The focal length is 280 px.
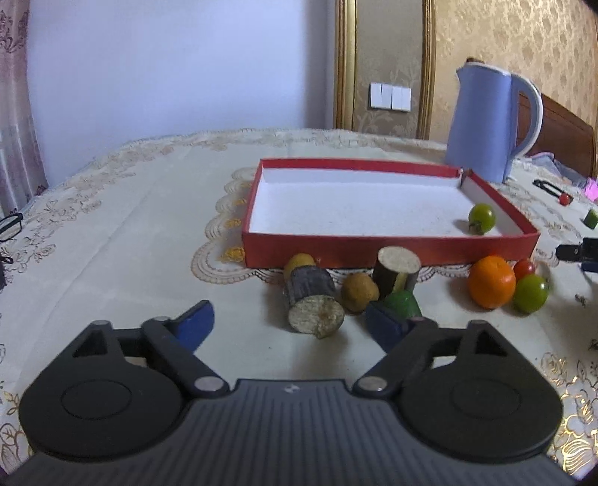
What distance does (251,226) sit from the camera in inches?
10.00

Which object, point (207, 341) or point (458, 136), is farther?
point (458, 136)

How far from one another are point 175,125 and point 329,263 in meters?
0.886

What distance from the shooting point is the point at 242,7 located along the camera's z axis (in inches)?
27.45

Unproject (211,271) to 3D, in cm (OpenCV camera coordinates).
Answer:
(-6.5, 2.8, 21.8)

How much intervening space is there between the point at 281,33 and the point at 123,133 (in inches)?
26.08

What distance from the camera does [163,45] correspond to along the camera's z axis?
713 mm

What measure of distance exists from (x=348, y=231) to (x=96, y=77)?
1.045 meters

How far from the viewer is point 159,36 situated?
69.2 centimetres

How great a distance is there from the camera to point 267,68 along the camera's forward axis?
0.829 meters

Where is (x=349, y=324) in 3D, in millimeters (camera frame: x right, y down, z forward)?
(38, 58, 174)

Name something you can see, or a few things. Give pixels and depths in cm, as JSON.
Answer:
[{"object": "red tray", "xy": [349, 250], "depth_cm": 20.8}, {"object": "orange fruit", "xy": [490, 281], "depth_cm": 16.7}, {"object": "green tomato", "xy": [481, 219], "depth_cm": 25.7}, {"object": "lavender-blue kettle", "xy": [482, 120], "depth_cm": 39.2}]

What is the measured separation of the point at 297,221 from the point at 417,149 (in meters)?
0.446

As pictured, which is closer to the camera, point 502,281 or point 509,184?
point 502,281

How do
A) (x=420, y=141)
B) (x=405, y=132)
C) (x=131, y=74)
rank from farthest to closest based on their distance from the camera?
(x=405, y=132), (x=131, y=74), (x=420, y=141)

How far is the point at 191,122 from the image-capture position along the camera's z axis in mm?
875

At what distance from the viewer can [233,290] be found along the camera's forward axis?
201 mm

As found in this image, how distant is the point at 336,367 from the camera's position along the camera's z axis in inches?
5.74
